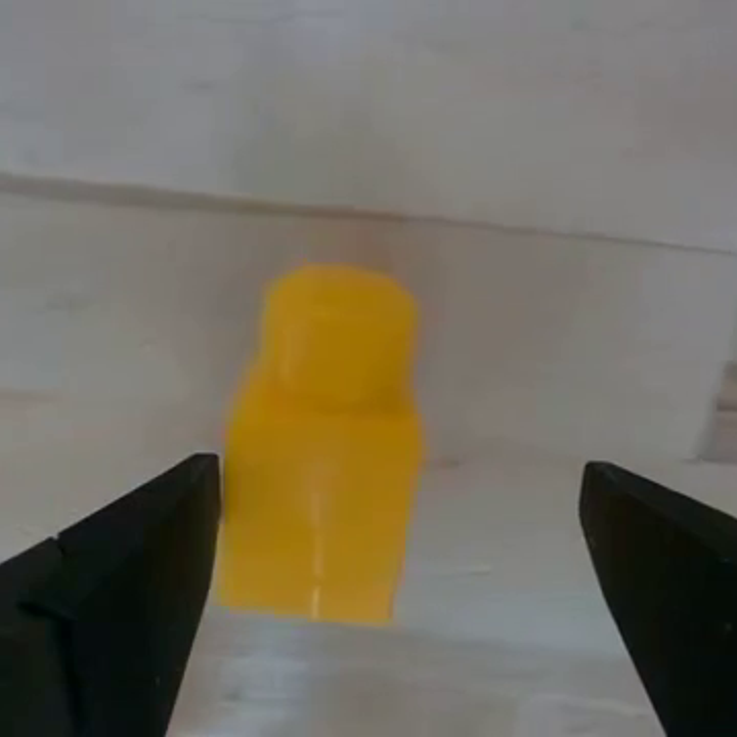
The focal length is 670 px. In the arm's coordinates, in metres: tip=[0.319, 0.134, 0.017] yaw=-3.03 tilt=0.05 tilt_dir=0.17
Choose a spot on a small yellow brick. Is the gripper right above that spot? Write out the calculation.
Small yellow brick: pixel (330, 439)
Where the gripper would land: (404, 478)
Offset right in the picture ≈ -0.012 m
Offset up in the picture ≈ 0.007 m
Picture right, in the arm's axes = (cos(yaw), sin(yaw)) = (cos(-3.03), sin(-3.03)) = (-0.994, -0.111)
Picture up, in the arm's axes = (-sin(yaw), cos(yaw)) = (0.111, -0.994)
Move = offset right × picture right + offset up × picture up = -0.012 × (-0.994, -0.111) + 0.007 × (0.111, -0.994) = (0.013, -0.006) m
Target = tip + move = (0.319, 0.134) + (0.013, -0.006) = (0.332, 0.128) m
Length of the move = √(0.013² + (-0.006)²) = 0.014 m
Lined up (within 0.02 m)? 0.014 < 0.02, so yes
